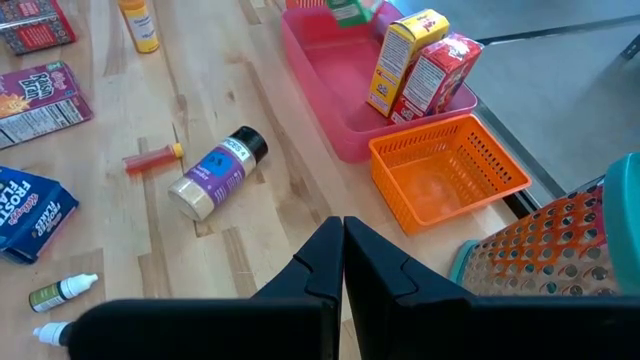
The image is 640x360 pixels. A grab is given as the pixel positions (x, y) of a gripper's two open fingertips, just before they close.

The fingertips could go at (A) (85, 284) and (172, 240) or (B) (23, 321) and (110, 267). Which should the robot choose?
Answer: B

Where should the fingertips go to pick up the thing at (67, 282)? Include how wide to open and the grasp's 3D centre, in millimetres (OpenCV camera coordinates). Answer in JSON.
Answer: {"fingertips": [[66, 274], [73, 312]], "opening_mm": 38, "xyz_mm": [-223, 103, 290]}

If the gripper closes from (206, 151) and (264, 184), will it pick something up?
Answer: Yes

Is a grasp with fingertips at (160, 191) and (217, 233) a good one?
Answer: No

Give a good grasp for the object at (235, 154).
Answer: [[190, 162], [245, 209]]

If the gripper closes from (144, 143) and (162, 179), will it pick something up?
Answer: Yes

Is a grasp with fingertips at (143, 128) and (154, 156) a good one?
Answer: No

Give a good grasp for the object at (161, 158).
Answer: [[152, 149], [159, 172]]

